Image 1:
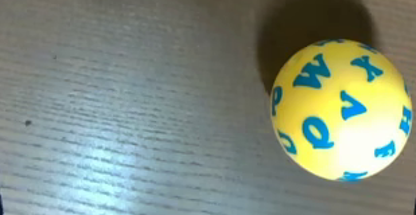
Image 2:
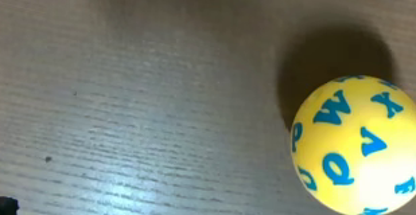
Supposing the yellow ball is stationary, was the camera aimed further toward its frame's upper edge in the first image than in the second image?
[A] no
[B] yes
A
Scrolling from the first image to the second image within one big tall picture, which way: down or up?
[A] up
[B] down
A
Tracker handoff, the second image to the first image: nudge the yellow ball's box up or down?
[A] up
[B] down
A
